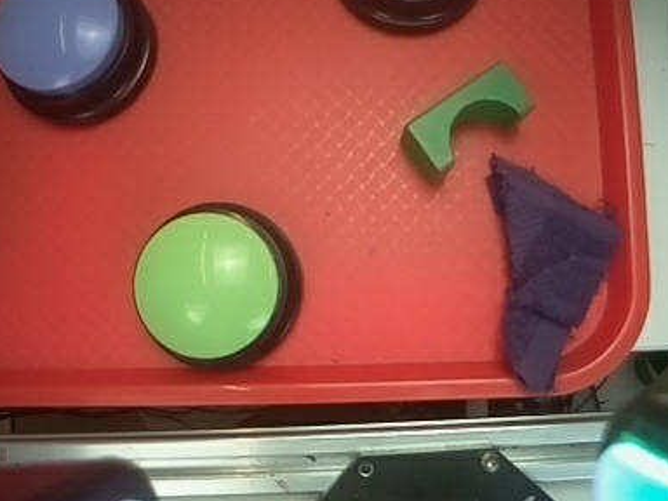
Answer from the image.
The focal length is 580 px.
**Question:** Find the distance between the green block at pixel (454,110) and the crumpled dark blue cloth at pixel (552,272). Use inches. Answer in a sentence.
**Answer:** The distance of the green block at pixel (454,110) from the crumpled dark blue cloth at pixel (552,272) is about 4 in.

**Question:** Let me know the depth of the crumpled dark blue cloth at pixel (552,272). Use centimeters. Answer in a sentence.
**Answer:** The distance from the camera to the crumpled dark blue cloth at pixel (552,272) is 29 cm.

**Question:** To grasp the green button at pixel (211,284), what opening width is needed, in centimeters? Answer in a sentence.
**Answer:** The estimated width of the green button at pixel (211,284) is 8 cm.

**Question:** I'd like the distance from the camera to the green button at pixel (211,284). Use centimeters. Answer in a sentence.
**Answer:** The estimated depth of the green button at pixel (211,284) from the camera is 27 cm.

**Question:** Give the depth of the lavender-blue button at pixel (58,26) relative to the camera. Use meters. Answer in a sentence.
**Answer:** The z-distance from the camera to the lavender-blue button at pixel (58,26) is 0.28 m.

